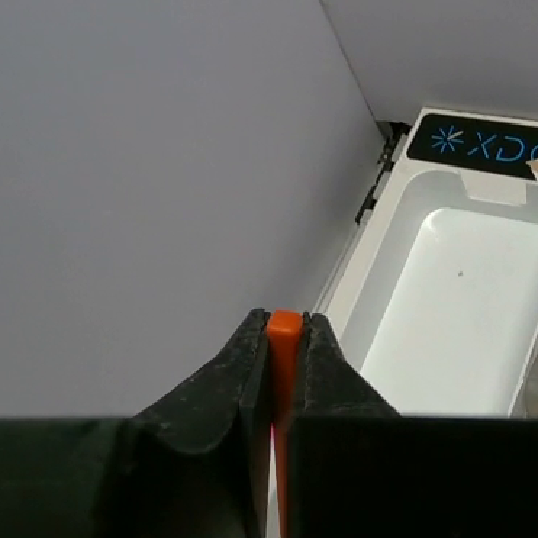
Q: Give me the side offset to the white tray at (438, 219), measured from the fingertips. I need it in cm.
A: right: 7.3
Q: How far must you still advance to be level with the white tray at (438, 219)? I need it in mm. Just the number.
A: 131
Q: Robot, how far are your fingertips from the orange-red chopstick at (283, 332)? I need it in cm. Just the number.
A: 2.6
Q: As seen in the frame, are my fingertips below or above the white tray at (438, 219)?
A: below
